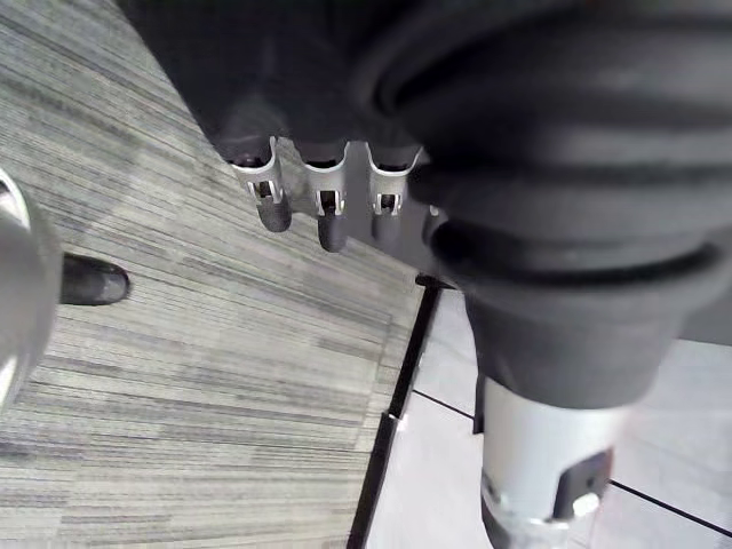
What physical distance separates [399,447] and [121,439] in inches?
21.06

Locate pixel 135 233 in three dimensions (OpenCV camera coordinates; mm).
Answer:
(-360, -78, 517)

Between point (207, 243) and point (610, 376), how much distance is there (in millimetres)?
612

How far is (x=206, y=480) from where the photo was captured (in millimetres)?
631

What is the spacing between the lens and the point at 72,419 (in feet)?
1.666

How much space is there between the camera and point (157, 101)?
0.506m

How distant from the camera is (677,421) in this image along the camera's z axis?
438mm

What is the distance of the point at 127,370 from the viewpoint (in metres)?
0.538

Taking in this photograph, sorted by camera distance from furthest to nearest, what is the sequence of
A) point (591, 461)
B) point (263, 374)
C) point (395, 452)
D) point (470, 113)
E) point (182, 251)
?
1. point (395, 452)
2. point (263, 374)
3. point (182, 251)
4. point (591, 461)
5. point (470, 113)

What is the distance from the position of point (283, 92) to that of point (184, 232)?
0.574 m

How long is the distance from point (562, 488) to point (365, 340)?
2.320 ft

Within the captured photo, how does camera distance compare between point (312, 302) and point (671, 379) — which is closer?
point (671, 379)

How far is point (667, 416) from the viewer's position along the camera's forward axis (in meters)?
0.448

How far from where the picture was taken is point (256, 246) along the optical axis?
623 mm

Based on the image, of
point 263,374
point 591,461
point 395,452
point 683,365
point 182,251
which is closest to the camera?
point 591,461

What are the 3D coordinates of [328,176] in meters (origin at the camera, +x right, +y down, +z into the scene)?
(-0.019, -0.043, 0.135)

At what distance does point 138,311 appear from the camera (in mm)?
535

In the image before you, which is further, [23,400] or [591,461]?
[23,400]

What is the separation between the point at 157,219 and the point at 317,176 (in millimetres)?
505

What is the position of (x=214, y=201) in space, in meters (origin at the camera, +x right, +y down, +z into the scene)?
(-0.268, -0.139, 0.572)

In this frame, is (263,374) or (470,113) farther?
(263,374)

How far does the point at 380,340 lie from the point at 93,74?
67.7cm

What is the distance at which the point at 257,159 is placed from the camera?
107mm
